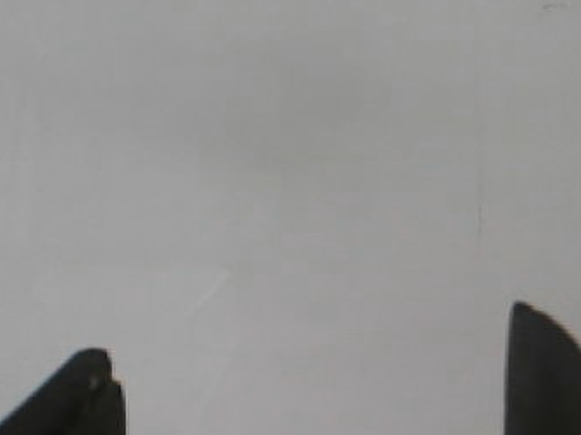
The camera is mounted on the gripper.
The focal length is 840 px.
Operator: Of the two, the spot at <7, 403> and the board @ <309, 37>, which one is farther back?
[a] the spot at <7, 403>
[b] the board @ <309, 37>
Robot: a
